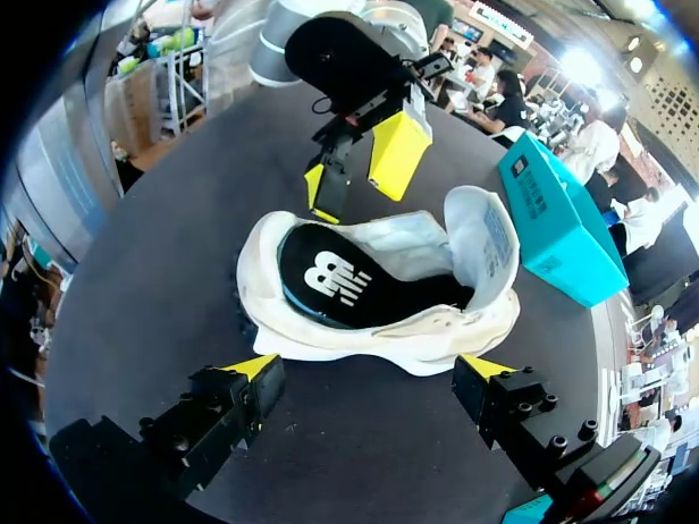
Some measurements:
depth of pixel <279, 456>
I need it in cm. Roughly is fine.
15 centimeters
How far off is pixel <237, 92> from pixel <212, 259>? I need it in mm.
789 millimeters
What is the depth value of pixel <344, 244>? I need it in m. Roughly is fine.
0.17 meters
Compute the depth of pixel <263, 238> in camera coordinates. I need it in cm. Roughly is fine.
12 centimeters
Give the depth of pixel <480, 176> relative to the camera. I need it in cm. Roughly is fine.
46 centimeters
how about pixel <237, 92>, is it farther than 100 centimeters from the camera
No
